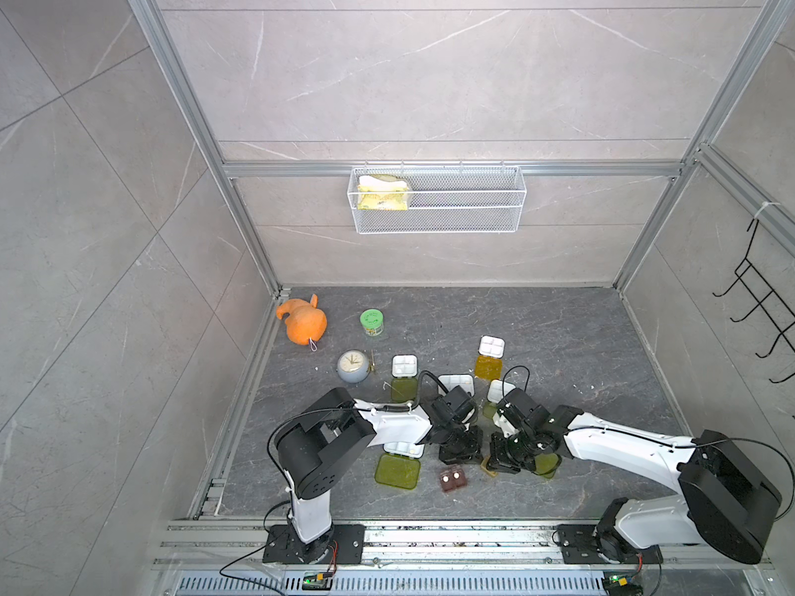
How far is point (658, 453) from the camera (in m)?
0.485
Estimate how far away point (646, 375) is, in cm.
101.5
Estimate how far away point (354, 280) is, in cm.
126.5
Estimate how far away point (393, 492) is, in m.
0.819
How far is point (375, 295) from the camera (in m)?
1.215
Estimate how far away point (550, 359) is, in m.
1.050
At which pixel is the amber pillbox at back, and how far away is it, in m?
(488, 364), 1.040 m
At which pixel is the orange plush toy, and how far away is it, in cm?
(305, 322), 103.0 cm
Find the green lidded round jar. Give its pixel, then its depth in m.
(371, 320), 1.078 m
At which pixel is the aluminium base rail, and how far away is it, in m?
(502, 550), 0.746 m
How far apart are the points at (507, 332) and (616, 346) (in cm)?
32.4
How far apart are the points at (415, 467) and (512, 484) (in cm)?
22.7
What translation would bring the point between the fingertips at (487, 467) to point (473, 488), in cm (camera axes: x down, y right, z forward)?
4.8, -3.1, -0.2
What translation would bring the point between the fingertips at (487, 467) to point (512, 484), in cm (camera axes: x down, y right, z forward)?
4.2, 5.9, 0.5
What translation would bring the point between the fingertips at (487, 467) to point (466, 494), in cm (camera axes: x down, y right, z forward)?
5.8, -4.9, -0.8
